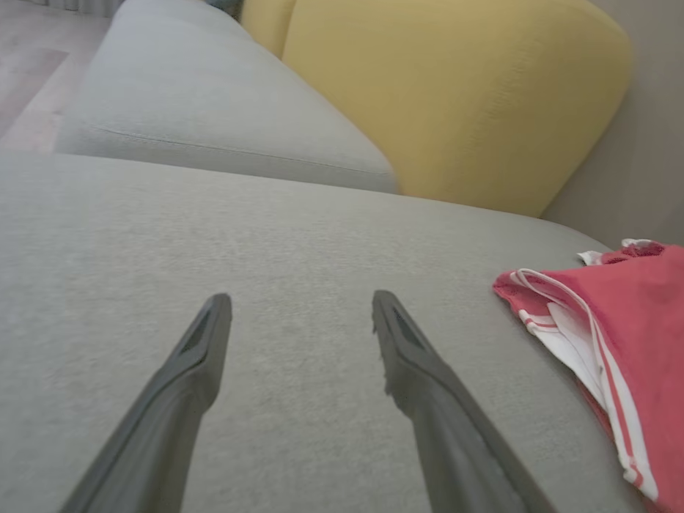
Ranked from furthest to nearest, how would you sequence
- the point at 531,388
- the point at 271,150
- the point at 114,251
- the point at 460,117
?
the point at 460,117 > the point at 271,150 > the point at 531,388 > the point at 114,251

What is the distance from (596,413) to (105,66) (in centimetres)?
82.7

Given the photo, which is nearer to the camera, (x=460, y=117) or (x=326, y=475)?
(x=326, y=475)

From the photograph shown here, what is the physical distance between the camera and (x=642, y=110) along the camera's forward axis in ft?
2.297

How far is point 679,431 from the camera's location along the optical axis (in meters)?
0.221

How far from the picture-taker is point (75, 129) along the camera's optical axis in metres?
0.445

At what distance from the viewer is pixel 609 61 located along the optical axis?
0.614m

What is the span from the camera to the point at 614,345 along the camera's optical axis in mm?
258

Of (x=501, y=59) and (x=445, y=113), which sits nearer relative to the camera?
(x=501, y=59)

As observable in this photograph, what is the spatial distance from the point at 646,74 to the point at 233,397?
897 millimetres

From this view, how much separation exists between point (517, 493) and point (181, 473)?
0.194ft

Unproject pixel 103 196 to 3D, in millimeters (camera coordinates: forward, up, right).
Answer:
(252, 46, -180)

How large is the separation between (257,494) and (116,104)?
550mm

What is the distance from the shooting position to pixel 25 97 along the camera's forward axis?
1.162 metres

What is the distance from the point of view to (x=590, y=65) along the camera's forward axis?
0.603 m

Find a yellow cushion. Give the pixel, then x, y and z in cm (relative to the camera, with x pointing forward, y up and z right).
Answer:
[453,89], at (65.9, 29.3, 19.3)

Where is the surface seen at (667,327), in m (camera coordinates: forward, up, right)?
(0.268, -0.050, 0.230)

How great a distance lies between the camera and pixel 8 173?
24.1cm
